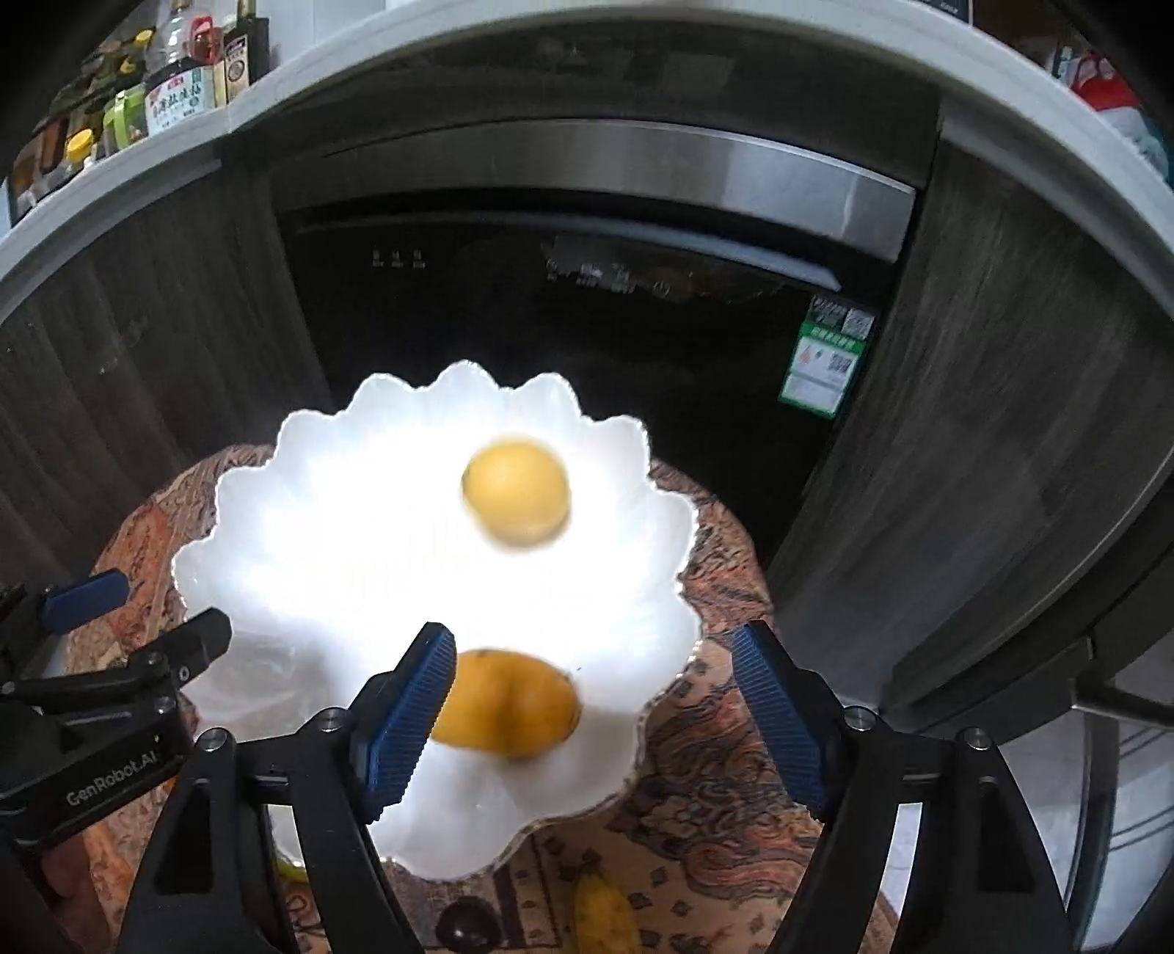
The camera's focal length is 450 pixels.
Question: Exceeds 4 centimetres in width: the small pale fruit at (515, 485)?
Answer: Yep.

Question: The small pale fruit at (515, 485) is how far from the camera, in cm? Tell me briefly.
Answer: Looks like 23.5 centimetres.

